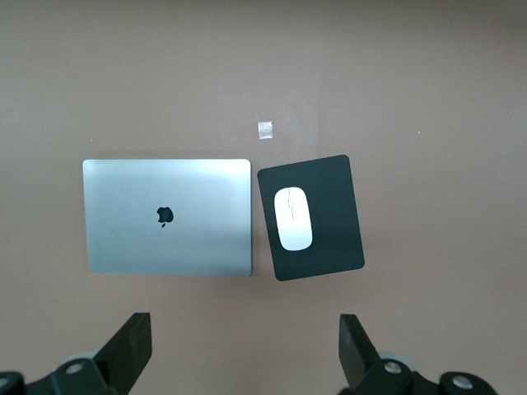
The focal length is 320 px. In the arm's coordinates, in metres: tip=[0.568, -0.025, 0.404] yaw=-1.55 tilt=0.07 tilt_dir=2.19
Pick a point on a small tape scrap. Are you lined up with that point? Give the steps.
Small tape scrap: at (264, 130)
Where the gripper would land: (273, 207)
Error right in the picture ≈ -0.013 m
Error up in the picture ≈ 0.135 m
Picture right, in the arm's axes = (cos(yaw), sin(yaw)) = (cos(-1.55), sin(-1.55)) = (0.021, -1.000)
Picture up, in the arm's axes = (-sin(yaw), cos(yaw)) = (1.000, 0.021)
Move = error right × picture right + error up × picture up = -0.013 × (0.021, -1.000) + 0.135 × (1.000, 0.021) = (0.135, 0.016) m
New position = tip + move = (0.568, -0.025) + (0.135, 0.016) = (0.703, -0.009) m
Length of the move = √(0.135² + 0.016²) = 0.136 m
Lined up (within 0.02 m)? 0.136 ≥ 0.02, so no
